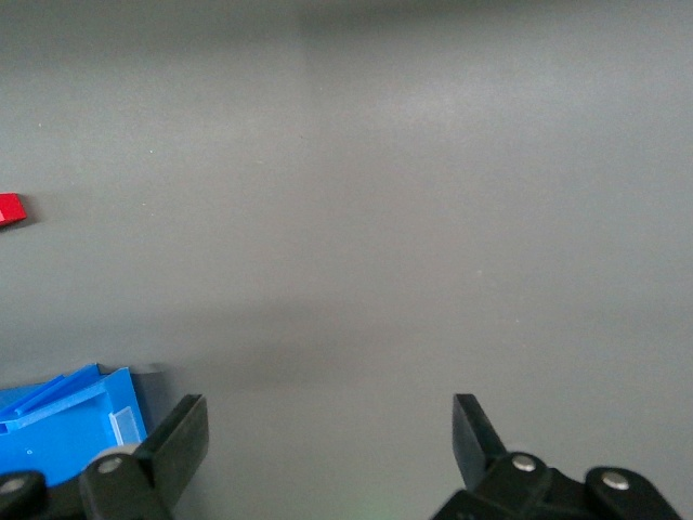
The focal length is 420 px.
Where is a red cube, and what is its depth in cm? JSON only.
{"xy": [12, 209], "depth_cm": 54.6}
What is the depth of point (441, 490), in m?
0.630
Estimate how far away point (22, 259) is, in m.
0.579
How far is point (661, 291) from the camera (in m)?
0.549
